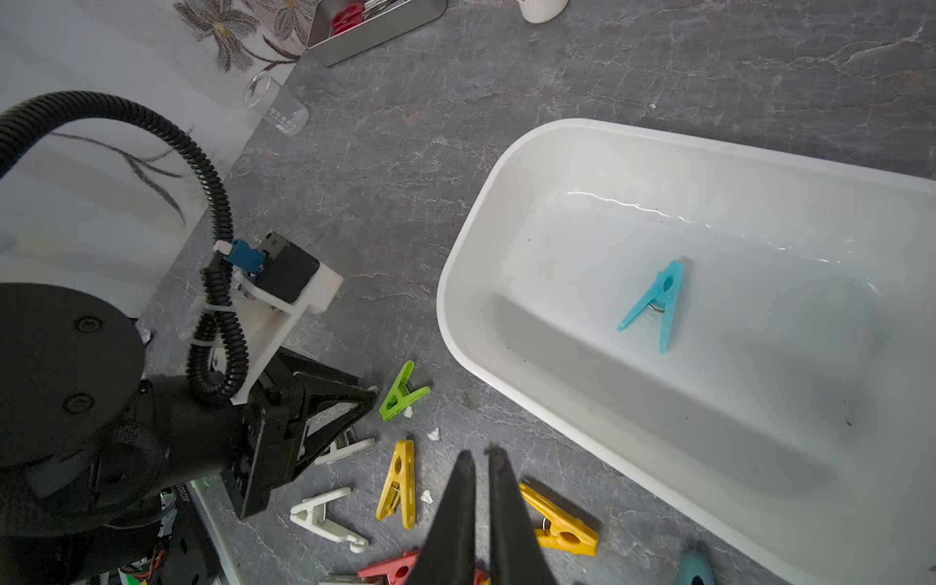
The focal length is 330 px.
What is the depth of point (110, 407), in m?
0.122
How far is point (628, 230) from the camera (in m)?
0.238
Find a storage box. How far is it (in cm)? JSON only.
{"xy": [457, 283], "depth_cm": 22.4}
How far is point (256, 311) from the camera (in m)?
0.188
